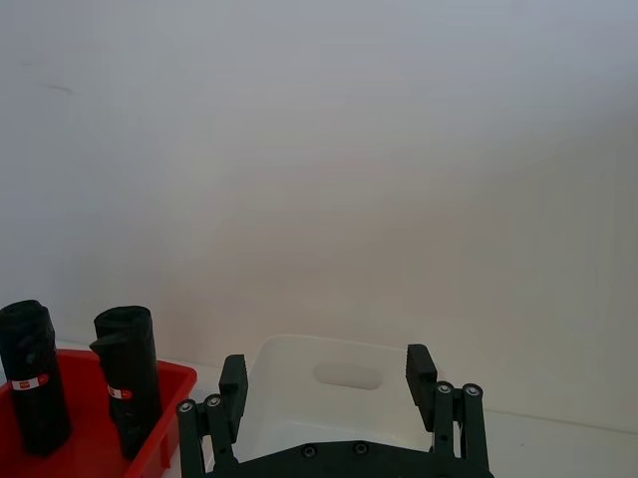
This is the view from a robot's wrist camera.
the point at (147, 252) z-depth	50 cm
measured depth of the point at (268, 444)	42 cm
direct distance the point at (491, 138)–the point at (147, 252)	42 cm
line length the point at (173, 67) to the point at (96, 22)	9 cm
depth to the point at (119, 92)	43 cm
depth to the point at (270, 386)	43 cm
